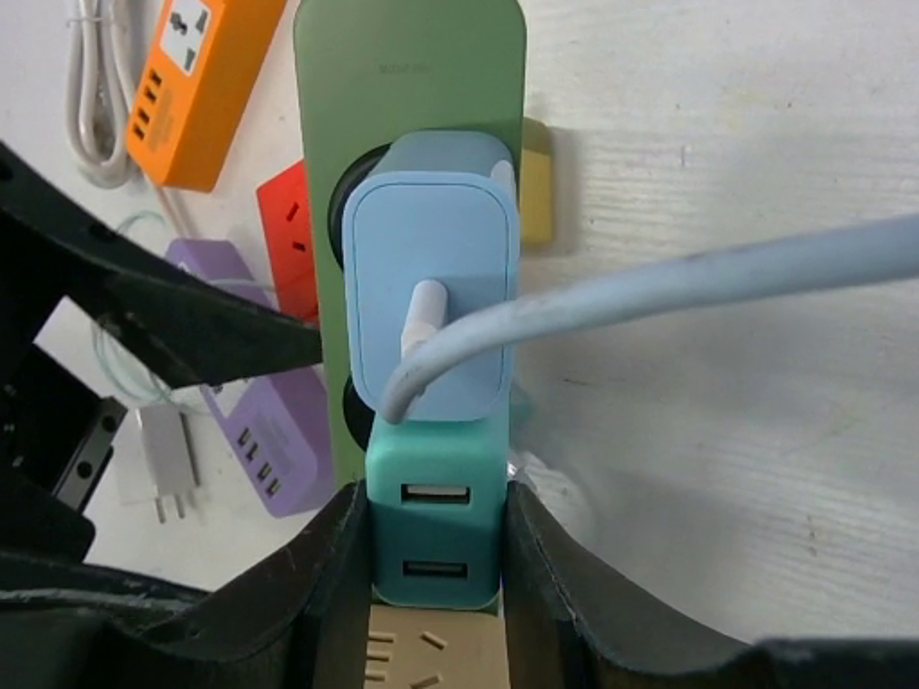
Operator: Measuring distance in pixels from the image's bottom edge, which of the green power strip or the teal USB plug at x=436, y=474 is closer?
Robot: the teal USB plug
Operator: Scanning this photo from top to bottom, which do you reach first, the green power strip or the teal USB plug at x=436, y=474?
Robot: the green power strip
